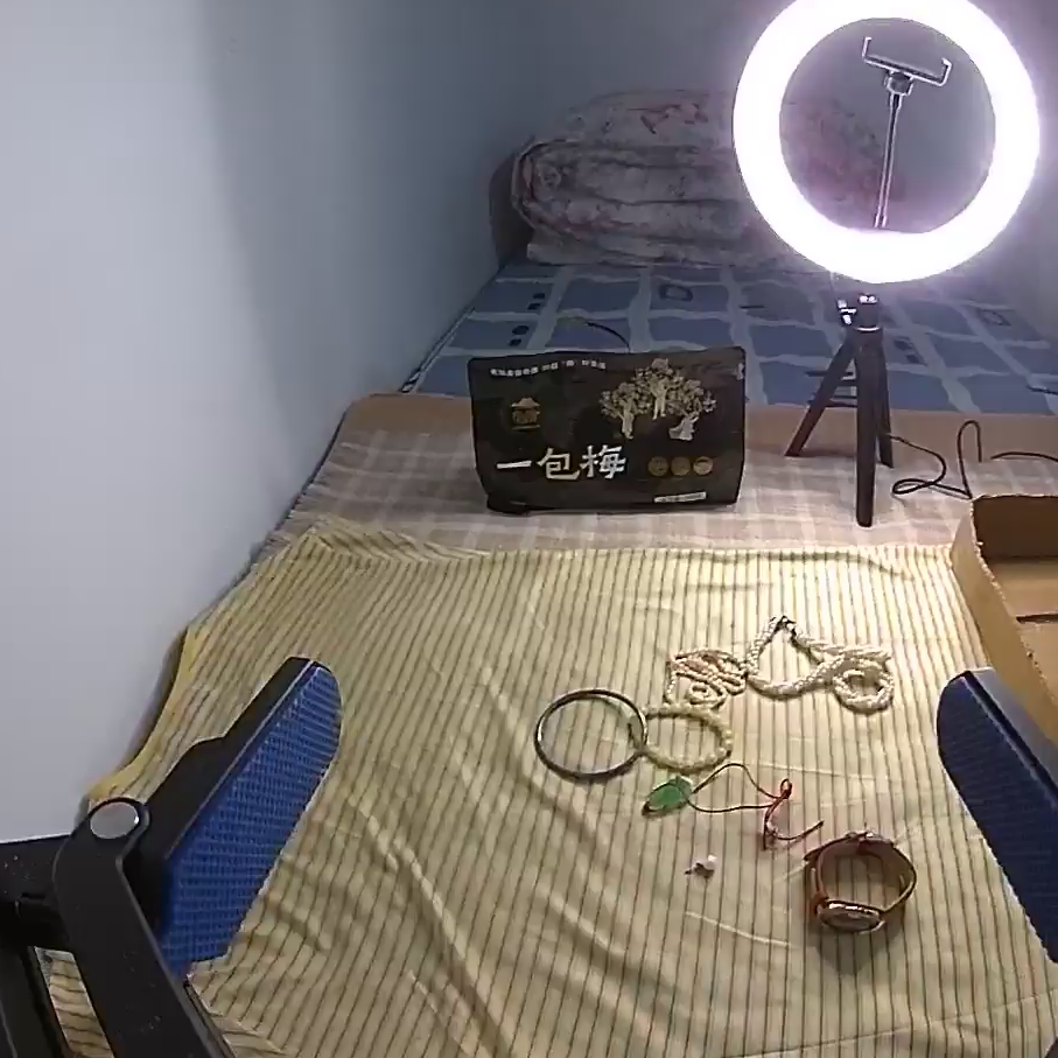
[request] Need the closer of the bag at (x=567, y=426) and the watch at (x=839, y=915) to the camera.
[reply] The watch
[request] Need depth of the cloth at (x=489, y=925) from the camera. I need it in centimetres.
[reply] 32.8 cm
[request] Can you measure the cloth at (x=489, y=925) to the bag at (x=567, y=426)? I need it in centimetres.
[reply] 41.1 cm
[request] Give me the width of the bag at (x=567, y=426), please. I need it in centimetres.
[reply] 14.1 cm
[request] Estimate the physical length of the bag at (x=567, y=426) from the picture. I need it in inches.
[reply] 9.3 in
